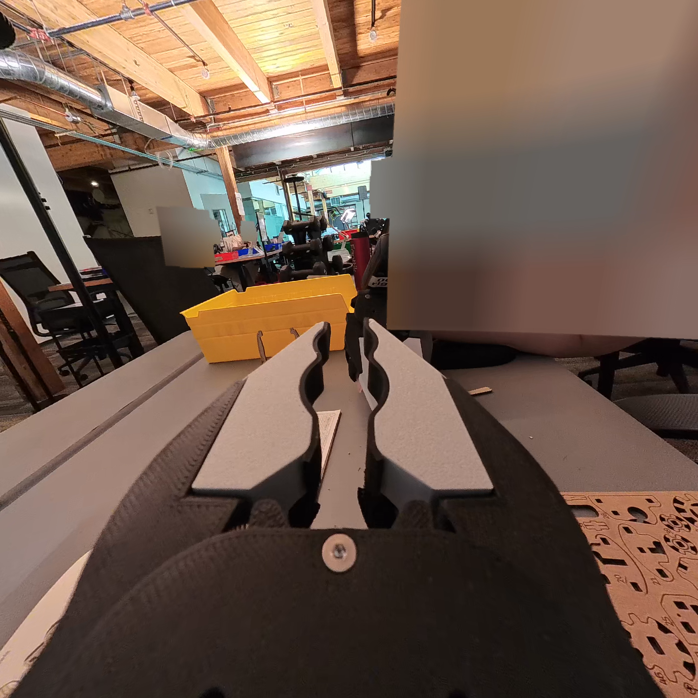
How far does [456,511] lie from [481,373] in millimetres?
350

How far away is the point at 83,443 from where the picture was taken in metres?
0.352

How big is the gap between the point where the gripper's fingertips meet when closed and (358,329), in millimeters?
157

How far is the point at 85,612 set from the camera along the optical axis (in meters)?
0.047

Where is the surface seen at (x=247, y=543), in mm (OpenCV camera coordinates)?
(-18, 34, 51)

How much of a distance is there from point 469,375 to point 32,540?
17.53 inches

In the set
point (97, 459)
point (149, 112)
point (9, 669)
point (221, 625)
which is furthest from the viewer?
point (149, 112)

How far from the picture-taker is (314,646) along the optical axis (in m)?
0.041

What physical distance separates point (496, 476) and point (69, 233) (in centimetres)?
655.1

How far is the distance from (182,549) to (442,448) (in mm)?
58

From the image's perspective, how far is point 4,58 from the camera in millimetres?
2645

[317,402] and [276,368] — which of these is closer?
[276,368]

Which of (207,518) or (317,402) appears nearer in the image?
(207,518)

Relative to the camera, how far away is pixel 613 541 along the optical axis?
0.171 meters

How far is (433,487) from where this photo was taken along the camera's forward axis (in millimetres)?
64

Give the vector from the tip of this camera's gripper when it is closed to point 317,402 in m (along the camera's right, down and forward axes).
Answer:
(-0.039, 0.081, 0.212)

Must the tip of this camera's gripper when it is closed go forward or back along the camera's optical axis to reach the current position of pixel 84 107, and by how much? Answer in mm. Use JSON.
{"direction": "forward", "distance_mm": 4201}

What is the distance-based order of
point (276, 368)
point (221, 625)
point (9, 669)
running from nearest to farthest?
1. point (221, 625)
2. point (276, 368)
3. point (9, 669)

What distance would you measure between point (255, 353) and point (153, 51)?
228.15 inches

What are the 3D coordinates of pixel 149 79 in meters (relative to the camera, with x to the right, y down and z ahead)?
(-2.694, -3.638, 3.957)

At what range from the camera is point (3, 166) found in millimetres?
3823

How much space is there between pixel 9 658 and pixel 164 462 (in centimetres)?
20.1

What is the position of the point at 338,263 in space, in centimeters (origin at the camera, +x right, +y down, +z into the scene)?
(-4.8, -38.1, 130.9)

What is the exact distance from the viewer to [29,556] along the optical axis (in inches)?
8.57

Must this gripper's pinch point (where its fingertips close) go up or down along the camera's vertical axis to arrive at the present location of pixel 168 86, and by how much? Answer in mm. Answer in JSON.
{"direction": "up", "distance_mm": 3859}

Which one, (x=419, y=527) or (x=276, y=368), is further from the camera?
(x=276, y=368)

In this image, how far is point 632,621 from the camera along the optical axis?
5.44 inches
